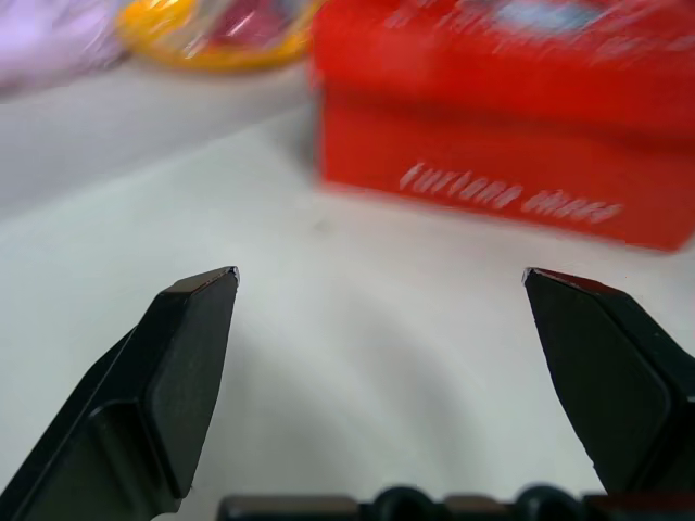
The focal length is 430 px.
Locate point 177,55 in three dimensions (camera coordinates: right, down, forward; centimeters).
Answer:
(-12.4, -15.2, 31.1)

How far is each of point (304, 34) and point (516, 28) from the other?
0.213m

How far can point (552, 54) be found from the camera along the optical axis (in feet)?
0.514

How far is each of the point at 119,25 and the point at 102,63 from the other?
0.103 ft

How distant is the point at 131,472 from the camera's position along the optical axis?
0.203 feet

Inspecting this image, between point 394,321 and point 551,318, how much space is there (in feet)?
0.248

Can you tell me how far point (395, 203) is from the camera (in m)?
0.211

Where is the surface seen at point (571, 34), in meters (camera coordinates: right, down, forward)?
(0.085, -0.086, 0.158)

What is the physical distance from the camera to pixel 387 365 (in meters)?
0.148

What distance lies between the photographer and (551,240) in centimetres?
19.9

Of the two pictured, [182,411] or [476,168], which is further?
[476,168]

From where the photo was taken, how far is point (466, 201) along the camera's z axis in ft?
0.687

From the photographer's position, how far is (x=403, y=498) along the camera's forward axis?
0.052 meters

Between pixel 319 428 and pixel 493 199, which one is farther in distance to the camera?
pixel 493 199

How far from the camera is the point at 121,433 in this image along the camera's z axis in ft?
0.196

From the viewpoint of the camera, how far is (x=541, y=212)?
0.203 meters

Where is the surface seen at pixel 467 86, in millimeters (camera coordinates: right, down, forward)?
(49, -71, 170)

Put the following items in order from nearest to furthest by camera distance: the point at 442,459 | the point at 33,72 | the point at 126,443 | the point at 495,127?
the point at 126,443, the point at 442,459, the point at 495,127, the point at 33,72

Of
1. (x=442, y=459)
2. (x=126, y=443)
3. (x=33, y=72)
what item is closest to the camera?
(x=126, y=443)

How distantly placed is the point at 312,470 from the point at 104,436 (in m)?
0.076

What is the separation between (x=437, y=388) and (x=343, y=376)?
0.103 ft

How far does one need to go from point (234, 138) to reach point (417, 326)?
0.157 m

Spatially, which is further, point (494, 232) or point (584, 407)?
point (494, 232)
